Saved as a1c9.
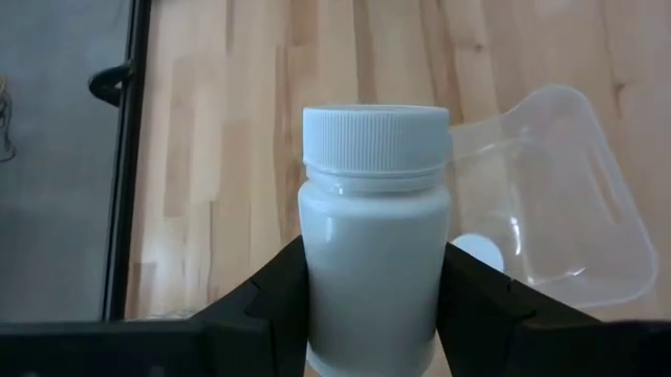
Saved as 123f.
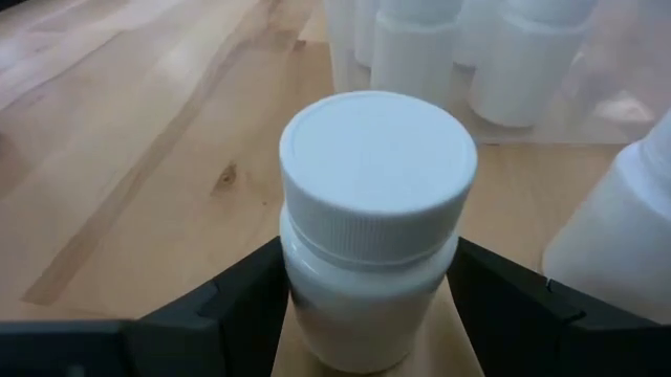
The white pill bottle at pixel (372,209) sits 5.7 centimeters from the camera.
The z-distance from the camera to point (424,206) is 5.8 centimeters.
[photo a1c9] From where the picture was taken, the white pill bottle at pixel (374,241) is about 7.3 centimeters away.
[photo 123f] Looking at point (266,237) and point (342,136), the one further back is point (266,237).
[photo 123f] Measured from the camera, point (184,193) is 16.3 centimeters away.
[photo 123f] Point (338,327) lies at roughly 8.3 centimeters from the camera.
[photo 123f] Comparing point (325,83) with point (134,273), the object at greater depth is point (325,83).
